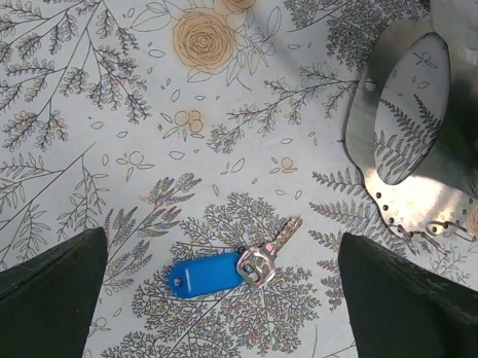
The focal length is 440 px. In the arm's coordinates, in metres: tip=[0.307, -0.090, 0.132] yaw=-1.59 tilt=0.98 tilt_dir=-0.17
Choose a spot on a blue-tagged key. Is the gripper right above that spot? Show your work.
Blue-tagged key: pixel (201, 277)
Where the gripper would land: (179, 238)
Error right in the picture ≈ 0.013 m
Error up in the picture ≈ -0.023 m
Picture right, in the arm's axes = (cos(yaw), sin(yaw)) = (cos(-1.59), sin(-1.59)) = (-0.019, -1.000)
Picture up, in the arm's axes = (-sin(yaw), cos(yaw)) = (1.000, -0.019)
Move = error right * picture right + error up * picture up = 0.013 * (-0.019, -1.000) + (-0.023) * (1.000, -0.019) = (-0.023, -0.013) m
Target = tip + move = (0.307, -0.090) + (-0.023, -0.013) = (0.284, -0.103) m
Distance to move = sqrt((-0.023)^2 + (-0.013)^2) = 0.026 m
Lined up (within 0.02 m)? 0.026 >= 0.02, so no
